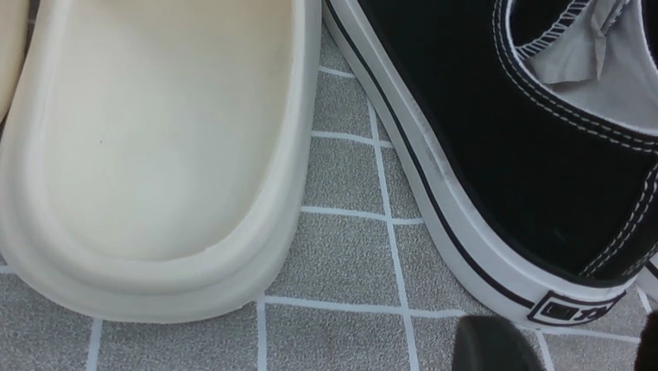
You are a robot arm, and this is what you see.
Find any black sneakers and give the pixel. -> (496, 96)
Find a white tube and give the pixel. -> I don't see any white tube in this image.
